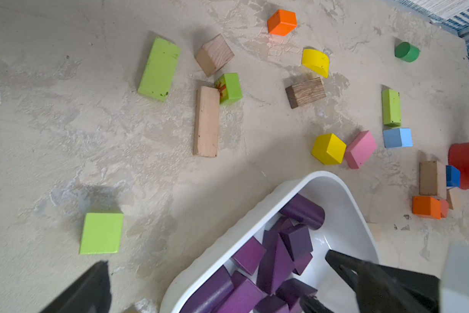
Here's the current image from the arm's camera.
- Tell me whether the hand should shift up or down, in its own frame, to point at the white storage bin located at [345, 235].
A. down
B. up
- A
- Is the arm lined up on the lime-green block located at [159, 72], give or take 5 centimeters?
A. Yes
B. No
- B
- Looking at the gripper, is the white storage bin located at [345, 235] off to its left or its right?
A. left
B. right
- B
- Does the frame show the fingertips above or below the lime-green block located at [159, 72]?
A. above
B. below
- B
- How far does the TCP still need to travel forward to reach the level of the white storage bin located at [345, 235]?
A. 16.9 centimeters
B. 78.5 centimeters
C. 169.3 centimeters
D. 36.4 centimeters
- A
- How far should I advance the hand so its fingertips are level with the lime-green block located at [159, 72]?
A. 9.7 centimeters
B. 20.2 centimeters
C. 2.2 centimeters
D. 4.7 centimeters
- B
